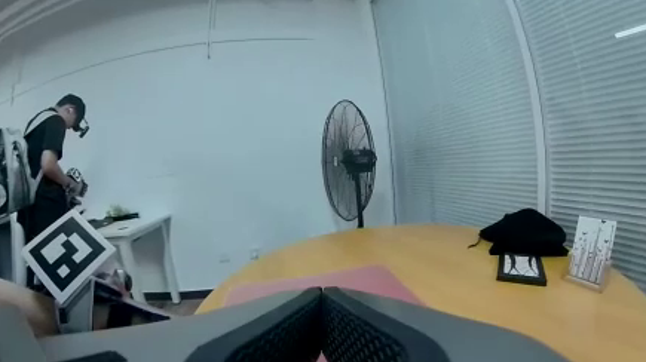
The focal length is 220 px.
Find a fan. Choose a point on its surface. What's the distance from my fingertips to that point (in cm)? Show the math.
Where the fingertips would meet: pixel (313, 285), depth ≈ 10.7 cm
Fan: pixel (349, 160), depth ≈ 138.5 cm
Forward = object depth - fingertip depth = 138.5 - 10.7 = 127.8 cm
Right of the fingertips ≈ 14.8 cm
Down from the fingertips ≈ -17.4 cm
Distance = √(forward² + right² + down²) = √(127.8² + 14.8² + (-17.4)²) = 129.8 cm
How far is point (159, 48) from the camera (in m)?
1.417
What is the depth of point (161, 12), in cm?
139.4
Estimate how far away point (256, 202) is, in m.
1.623
